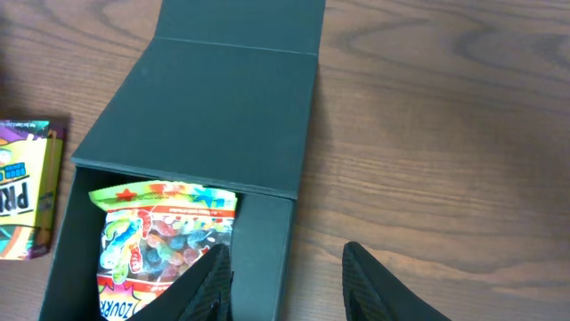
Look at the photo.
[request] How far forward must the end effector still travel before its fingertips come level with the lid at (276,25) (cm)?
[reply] Approx. 30.4 centimetres
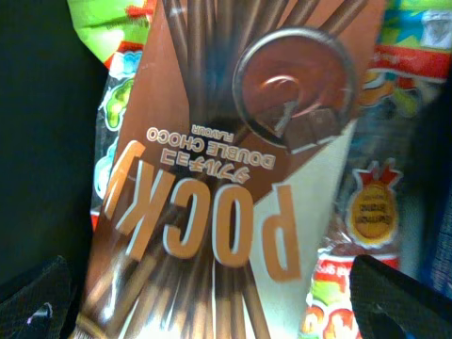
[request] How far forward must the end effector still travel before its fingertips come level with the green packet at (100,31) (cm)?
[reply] Approx. 6.0 centimetres
